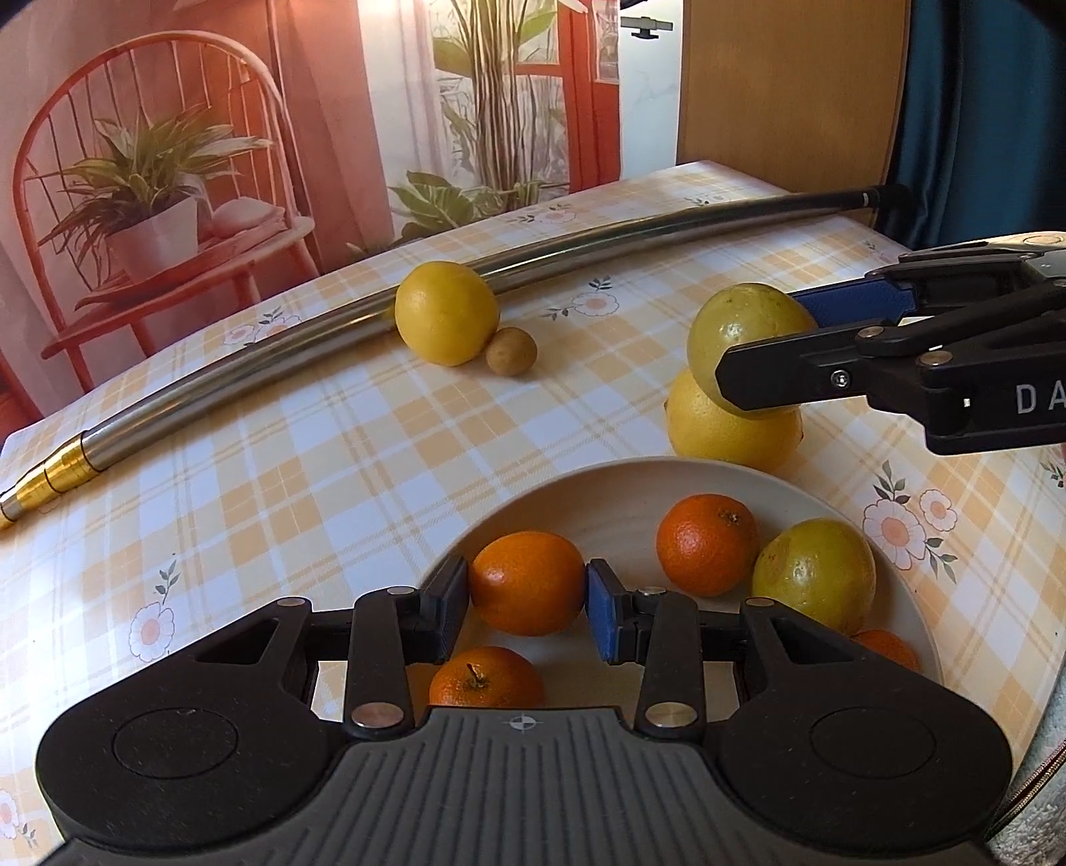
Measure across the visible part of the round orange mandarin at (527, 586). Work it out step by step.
True size ≈ 3.2 cm
Edges: (527, 531), (527, 636)
Size in pixels = 636 - 531 = 105 px
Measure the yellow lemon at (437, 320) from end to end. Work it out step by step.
True size ≈ 5.4 cm
Edges: (410, 348), (481, 277)
Size in pixels = √((481 - 410)² + (348 - 277)²) = 100 px
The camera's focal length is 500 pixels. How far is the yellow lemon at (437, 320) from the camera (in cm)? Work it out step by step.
Depth = focal length × true size / size in pixels = 500 × 5.4 / 100 = 27.0 cm
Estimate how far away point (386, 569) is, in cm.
19.9
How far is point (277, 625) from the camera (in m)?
0.08
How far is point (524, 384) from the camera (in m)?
0.27
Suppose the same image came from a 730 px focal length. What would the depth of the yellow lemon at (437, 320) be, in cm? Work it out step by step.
Depth = focal length × true size / size in pixels = 730 × 5.4 / 100 = 39.4 cm
